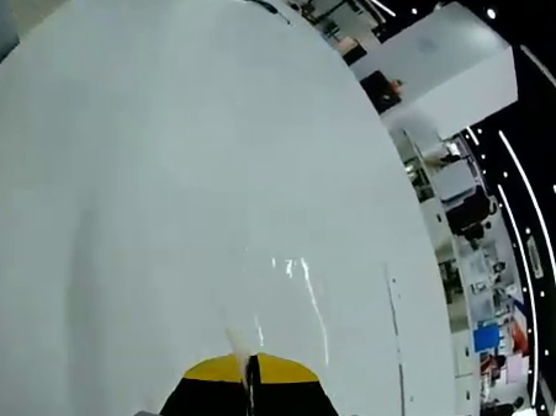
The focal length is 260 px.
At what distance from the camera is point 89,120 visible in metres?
0.159

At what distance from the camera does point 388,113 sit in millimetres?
2363

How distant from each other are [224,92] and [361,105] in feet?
2.607

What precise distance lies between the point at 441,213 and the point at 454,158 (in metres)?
0.713

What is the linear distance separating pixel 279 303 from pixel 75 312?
164 millimetres

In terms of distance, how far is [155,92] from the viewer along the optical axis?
221 millimetres

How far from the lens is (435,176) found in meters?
2.123

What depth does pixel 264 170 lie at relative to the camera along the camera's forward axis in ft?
0.942

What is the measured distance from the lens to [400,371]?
1.106 feet

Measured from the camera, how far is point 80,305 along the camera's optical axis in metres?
0.110

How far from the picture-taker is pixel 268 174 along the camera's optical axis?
0.288m

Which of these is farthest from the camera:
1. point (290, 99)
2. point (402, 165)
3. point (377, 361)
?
point (402, 165)

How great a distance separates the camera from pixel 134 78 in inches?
8.24

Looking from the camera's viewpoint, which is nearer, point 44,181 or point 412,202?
point 44,181

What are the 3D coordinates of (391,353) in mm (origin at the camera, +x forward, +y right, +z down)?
(335, 185, 222)

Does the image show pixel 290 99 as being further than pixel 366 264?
Yes

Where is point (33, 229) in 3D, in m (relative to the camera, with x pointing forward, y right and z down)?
(0.104, -0.144, 0.009)

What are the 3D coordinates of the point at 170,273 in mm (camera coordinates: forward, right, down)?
(162, -72, 44)

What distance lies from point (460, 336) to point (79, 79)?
2511 mm

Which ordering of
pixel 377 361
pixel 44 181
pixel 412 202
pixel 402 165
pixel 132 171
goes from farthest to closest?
pixel 402 165 → pixel 412 202 → pixel 377 361 → pixel 132 171 → pixel 44 181

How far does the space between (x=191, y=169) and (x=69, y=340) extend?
165 mm

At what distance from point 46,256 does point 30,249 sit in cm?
1.2
